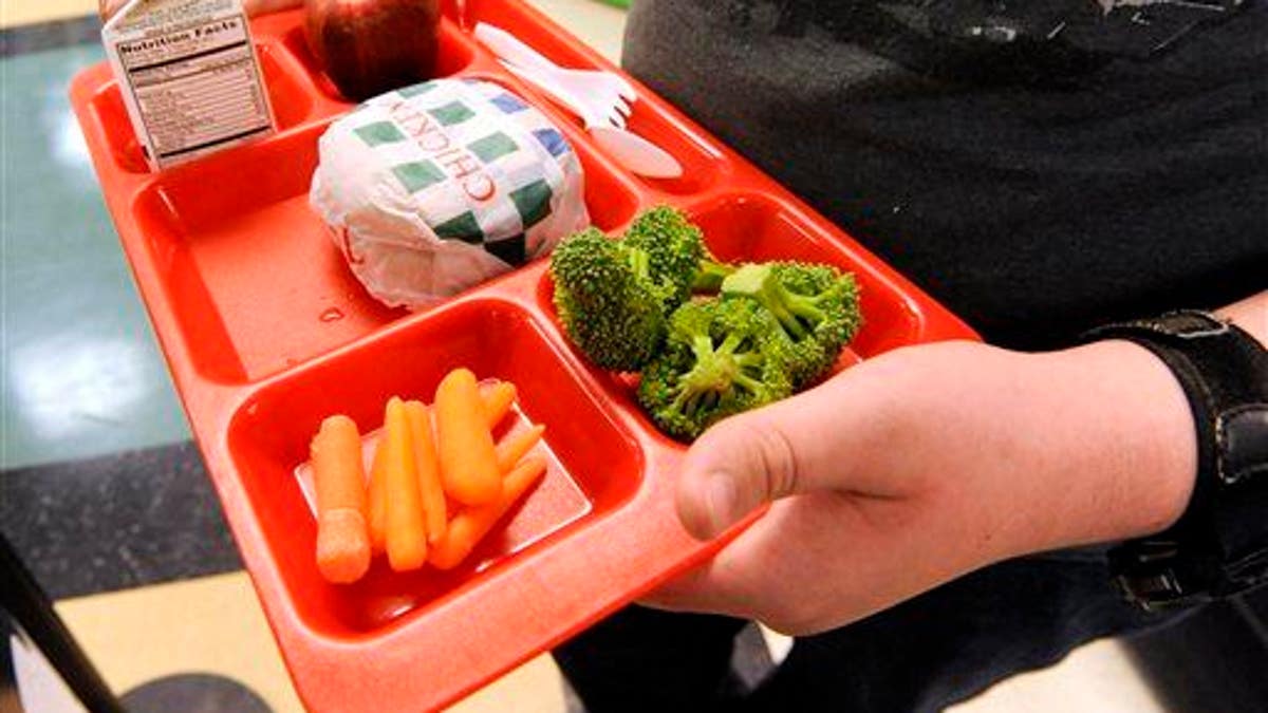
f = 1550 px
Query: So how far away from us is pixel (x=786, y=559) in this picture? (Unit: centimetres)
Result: Approximately 49.2 centimetres.
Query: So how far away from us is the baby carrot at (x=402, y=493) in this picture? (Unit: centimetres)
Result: Approximately 51.7 centimetres.
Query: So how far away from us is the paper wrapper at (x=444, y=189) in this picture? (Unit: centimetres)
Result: Approximately 56.5 centimetres.
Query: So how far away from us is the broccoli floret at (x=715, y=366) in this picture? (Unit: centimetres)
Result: Approximately 51.9 centimetres.
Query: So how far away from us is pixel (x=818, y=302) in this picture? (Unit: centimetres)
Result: Approximately 53.9 centimetres.
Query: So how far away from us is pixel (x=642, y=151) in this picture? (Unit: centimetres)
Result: Approximately 61.3 centimetres.
